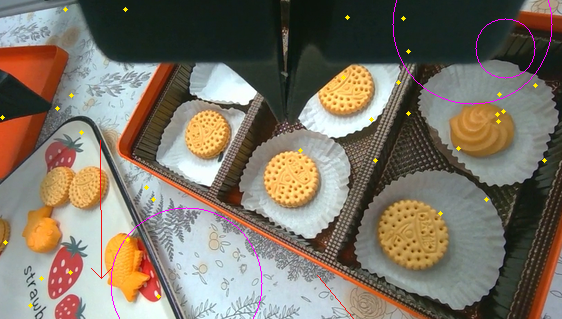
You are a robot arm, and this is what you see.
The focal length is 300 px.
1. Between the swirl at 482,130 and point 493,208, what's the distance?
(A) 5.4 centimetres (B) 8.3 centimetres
A
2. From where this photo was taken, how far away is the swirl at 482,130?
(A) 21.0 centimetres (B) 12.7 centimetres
A
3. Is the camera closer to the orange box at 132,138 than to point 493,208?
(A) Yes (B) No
B
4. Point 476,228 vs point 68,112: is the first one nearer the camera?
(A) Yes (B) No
A
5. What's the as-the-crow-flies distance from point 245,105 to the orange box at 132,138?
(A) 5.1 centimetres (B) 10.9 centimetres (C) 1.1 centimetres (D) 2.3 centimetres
B
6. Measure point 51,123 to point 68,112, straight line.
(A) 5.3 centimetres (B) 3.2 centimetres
B
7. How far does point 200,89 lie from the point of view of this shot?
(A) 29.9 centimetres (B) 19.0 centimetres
A
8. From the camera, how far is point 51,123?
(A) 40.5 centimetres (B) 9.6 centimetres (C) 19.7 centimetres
A
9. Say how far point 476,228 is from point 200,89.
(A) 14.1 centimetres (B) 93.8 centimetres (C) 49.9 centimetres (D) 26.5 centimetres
D
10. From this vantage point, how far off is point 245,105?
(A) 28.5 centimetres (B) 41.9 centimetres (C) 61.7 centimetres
A
